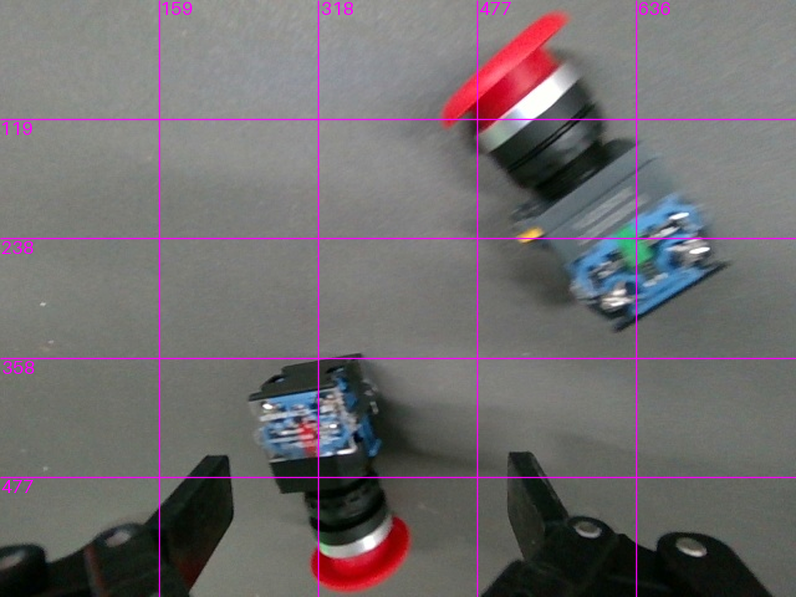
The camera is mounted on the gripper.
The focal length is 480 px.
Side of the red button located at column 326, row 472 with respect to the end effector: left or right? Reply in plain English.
Horizontally, the red button located at column 326, row 472 is offset from the gripper to the left.
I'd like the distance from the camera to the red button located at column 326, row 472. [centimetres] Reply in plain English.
The distance between the lens and the red button located at column 326, row 472 is 16.2 cm.
